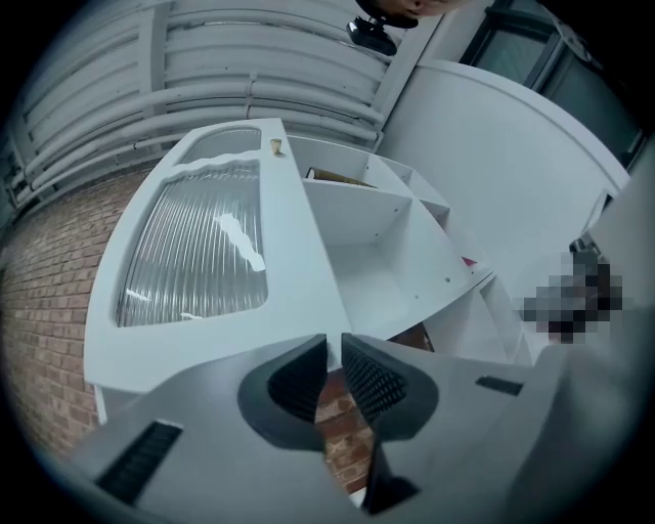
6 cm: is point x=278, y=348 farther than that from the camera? Yes.
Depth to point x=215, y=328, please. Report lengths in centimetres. 10.5 cm.
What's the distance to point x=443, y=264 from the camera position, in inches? 15.3 in.
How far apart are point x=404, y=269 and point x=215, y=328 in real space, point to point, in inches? 21.4 in.
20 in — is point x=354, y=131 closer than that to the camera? No.
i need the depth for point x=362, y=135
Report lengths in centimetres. 101.1 cm.
